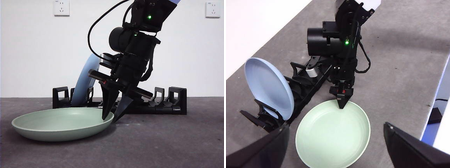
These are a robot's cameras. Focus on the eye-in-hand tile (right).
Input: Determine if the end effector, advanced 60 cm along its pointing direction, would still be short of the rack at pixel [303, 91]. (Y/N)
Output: N
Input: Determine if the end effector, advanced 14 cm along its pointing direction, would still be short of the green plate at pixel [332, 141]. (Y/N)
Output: Y
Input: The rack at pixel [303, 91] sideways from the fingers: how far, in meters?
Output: 0.106 m left
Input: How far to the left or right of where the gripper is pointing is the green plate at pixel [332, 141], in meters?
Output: 0.011 m left
